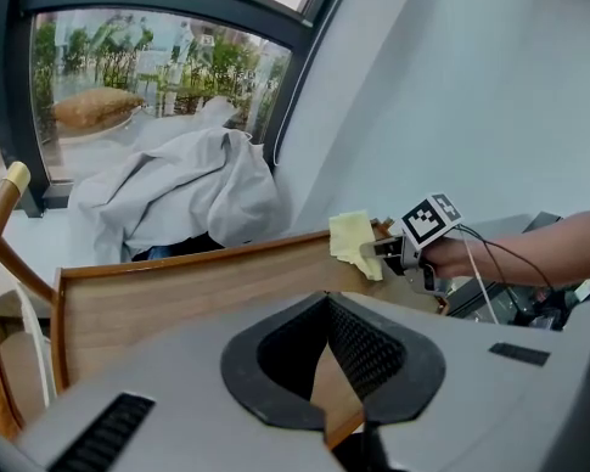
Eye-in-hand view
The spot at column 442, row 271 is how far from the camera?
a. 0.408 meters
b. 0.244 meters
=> b
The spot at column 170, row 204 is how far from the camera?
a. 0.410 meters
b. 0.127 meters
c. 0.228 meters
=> a
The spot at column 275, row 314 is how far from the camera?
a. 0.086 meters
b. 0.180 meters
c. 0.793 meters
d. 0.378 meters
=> a
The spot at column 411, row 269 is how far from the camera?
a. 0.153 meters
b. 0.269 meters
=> b
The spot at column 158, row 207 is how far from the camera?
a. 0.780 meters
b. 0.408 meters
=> b
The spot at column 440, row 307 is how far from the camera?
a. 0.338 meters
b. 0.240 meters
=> a
